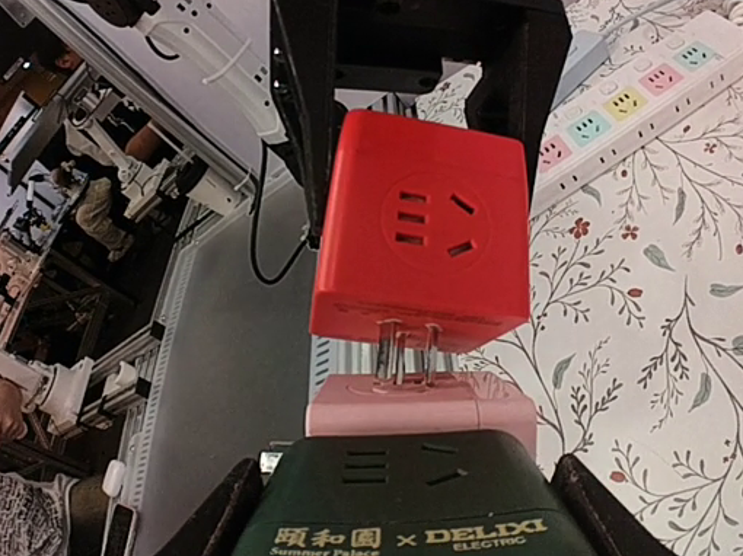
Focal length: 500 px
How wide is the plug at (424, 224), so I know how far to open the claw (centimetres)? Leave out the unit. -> 5.7
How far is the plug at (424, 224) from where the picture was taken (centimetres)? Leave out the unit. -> 13.6
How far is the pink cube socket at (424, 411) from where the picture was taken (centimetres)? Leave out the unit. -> 11.5
